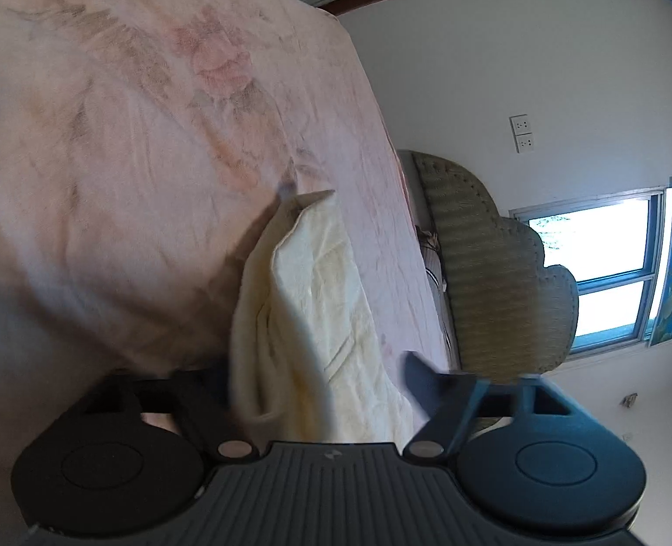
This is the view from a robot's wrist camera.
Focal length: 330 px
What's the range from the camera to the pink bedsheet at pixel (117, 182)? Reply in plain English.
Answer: Its depth is about 3.5 in.
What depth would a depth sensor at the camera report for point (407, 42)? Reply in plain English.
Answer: 41.8 in, roughly.
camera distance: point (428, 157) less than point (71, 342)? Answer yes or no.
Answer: no
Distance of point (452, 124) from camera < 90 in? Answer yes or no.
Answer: yes
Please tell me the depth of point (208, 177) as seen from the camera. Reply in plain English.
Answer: 5.4 in, roughly.
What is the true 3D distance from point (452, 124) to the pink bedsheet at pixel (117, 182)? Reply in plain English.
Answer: I get 54.1 in.
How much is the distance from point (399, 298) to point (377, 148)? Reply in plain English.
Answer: I'd say 9.3 in.
